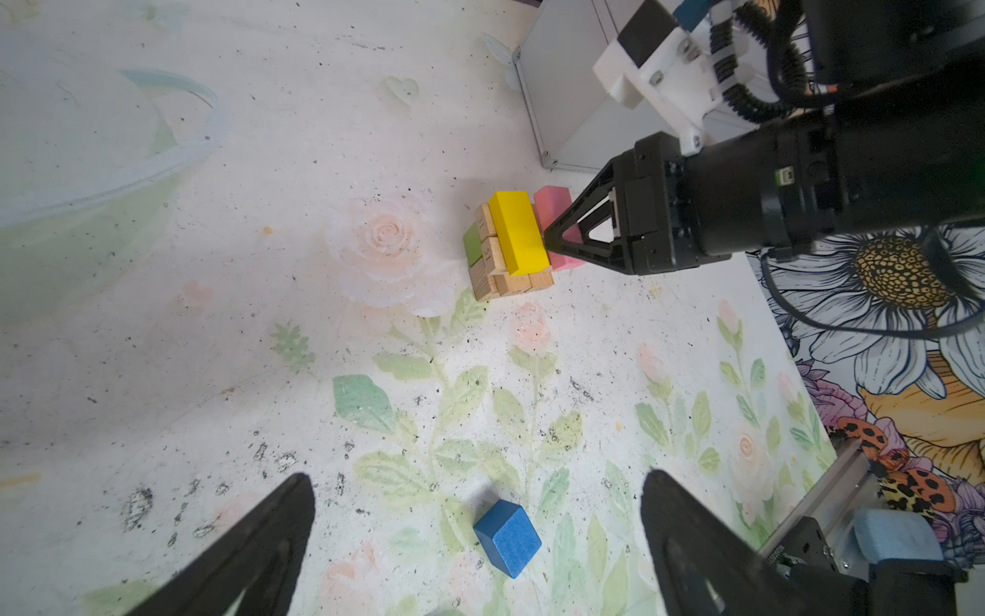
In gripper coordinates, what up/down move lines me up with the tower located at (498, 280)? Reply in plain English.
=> The up/down offset of the tower located at (498, 280) from the tool axis, in the gripper's own frame, is 2.9 cm down.
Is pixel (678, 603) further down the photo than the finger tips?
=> Yes.
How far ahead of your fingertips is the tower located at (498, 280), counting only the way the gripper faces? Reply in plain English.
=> Measured along the approach axis, the fingertips are short of the tower located at (498, 280) by 19.8 cm.
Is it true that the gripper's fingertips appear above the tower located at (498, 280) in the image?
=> No.
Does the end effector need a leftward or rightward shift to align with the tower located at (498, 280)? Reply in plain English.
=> Compared with the jaws, the tower located at (498, 280) is off to the right.
